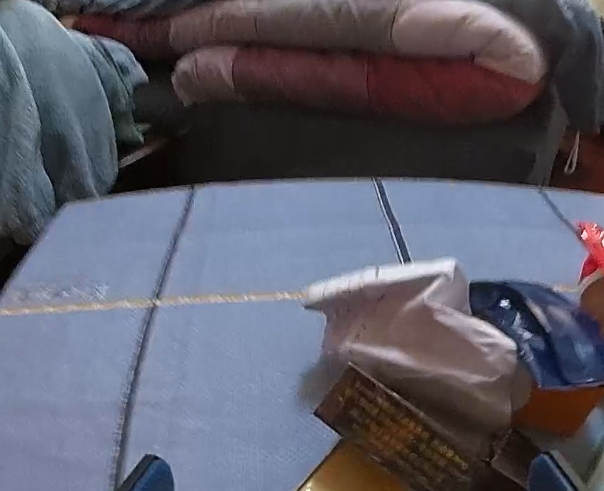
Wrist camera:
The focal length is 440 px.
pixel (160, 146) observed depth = 0.726 m.
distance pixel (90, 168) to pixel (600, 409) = 0.623 m.
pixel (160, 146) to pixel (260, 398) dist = 0.618 m.
